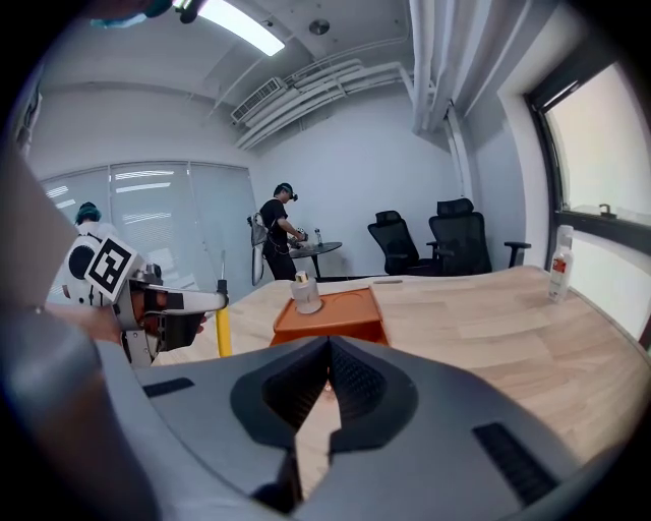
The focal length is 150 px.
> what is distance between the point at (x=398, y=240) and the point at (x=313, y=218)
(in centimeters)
130.2
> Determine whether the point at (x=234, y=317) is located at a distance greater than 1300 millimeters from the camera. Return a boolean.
False
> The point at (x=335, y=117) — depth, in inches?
69.2
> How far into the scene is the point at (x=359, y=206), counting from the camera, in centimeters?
202.4
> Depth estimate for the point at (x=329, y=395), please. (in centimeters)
21.8
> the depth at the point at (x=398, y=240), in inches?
64.7
